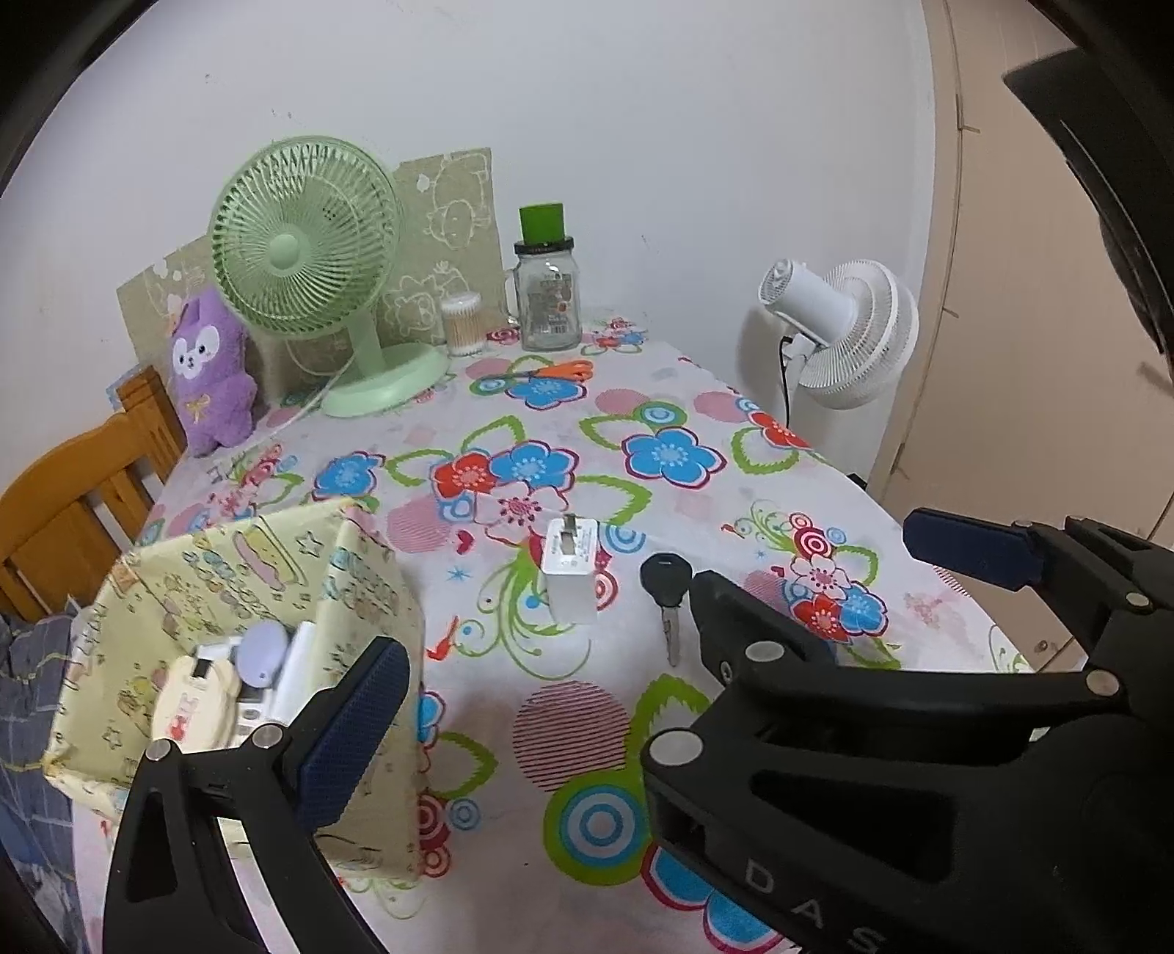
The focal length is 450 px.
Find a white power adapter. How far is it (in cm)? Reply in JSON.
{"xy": [572, 538], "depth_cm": 23.7}
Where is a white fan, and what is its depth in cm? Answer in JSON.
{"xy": [853, 319], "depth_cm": 60.9}
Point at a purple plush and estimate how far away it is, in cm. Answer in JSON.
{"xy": [213, 389], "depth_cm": 40.8}
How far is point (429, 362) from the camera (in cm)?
50.8
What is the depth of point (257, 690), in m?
0.185
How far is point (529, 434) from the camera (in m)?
0.398
